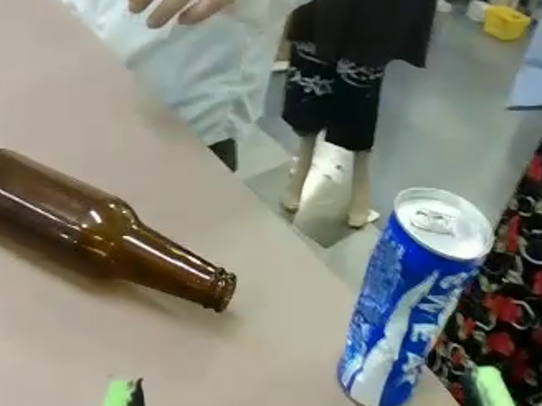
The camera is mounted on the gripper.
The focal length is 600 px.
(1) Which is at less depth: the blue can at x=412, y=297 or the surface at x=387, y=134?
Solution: Looks like the blue can at x=412, y=297.
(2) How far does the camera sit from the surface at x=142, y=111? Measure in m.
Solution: That's 0.551 meters.
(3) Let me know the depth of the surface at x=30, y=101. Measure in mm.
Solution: The depth is 534 millimeters.
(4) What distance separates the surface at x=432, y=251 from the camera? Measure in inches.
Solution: Close to 10.5 inches.
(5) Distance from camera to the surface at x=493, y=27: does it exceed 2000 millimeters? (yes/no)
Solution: Yes.
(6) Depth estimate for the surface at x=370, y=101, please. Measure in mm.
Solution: 1739 millimeters from the camera.
